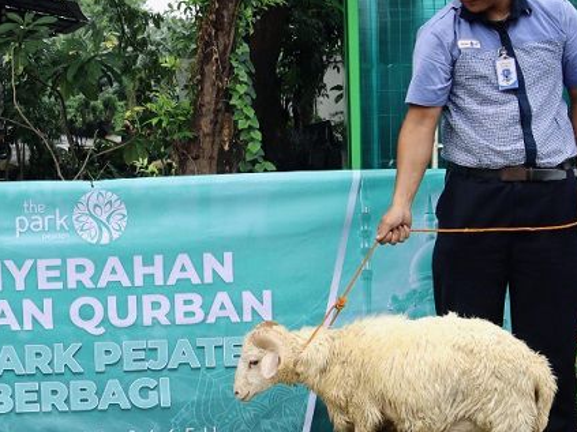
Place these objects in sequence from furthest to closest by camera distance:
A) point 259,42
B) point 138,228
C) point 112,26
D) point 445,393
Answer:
point 259,42, point 112,26, point 138,228, point 445,393

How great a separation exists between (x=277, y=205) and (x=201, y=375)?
72cm

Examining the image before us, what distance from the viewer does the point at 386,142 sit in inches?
367

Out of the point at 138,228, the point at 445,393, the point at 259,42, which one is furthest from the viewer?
the point at 259,42

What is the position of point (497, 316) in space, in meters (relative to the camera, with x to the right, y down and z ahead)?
(0.73, 0.35, 4.06)

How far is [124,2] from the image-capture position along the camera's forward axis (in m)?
9.69

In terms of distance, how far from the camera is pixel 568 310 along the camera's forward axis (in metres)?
4.01

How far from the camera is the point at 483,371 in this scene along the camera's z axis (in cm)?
358

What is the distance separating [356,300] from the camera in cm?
440

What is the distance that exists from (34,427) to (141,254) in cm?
79

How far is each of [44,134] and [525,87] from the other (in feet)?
20.4

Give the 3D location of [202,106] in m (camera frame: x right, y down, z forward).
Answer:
(-0.65, -0.83, 8.32)

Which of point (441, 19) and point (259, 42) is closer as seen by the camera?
point (441, 19)

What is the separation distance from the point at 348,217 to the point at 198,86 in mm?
4247

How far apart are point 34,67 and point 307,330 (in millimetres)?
5904

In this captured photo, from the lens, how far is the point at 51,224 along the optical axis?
13.7ft

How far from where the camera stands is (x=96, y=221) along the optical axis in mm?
4209

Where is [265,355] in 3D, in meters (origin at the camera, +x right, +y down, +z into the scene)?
(-0.08, 0.46, 3.75)

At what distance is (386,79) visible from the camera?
932 centimetres

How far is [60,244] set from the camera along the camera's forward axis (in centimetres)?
419

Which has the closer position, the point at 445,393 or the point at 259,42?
the point at 445,393

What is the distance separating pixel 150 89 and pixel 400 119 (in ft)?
6.85

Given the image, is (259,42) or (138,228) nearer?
(138,228)
